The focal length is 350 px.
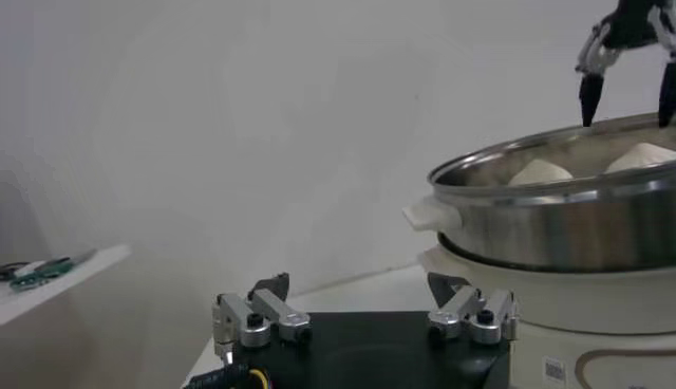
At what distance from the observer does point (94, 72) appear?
664 millimetres

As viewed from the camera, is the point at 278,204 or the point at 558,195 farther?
the point at 278,204

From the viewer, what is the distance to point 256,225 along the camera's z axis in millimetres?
714

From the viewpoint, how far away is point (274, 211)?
2.323 feet

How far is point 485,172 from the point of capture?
0.484m

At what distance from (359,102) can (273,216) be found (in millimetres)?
283

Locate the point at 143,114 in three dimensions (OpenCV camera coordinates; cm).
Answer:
(-38.2, -16.7, 67.7)

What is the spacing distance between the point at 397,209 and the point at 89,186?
63.0cm

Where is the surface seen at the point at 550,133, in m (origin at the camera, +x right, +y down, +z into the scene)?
(0.297, -0.093, 0.483)

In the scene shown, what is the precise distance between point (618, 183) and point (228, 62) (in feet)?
2.068

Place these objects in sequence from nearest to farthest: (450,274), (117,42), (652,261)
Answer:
(652,261)
(450,274)
(117,42)

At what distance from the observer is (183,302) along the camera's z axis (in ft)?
2.455

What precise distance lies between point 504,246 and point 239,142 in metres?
0.534

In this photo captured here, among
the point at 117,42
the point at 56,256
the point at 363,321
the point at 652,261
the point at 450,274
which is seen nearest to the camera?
the point at 363,321

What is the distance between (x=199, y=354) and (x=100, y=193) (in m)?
0.402

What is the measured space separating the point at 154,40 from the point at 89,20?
0.412ft

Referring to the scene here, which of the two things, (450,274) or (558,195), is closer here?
(558,195)

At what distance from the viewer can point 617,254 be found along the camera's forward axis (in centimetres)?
24.7

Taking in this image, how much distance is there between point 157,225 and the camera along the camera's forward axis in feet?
2.354

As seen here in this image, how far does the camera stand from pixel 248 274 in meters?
0.733

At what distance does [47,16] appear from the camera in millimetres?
645

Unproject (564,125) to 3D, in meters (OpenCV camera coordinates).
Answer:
(0.435, -0.144, 0.664)

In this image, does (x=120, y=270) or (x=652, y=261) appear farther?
(x=120, y=270)
